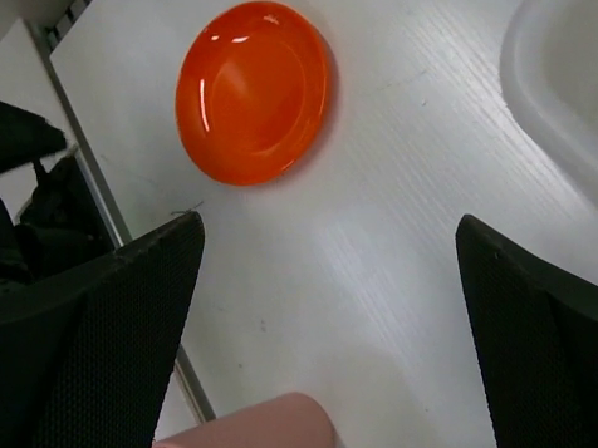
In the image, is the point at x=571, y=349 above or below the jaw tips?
below
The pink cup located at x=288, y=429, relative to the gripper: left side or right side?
left
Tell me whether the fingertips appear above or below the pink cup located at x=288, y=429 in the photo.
above
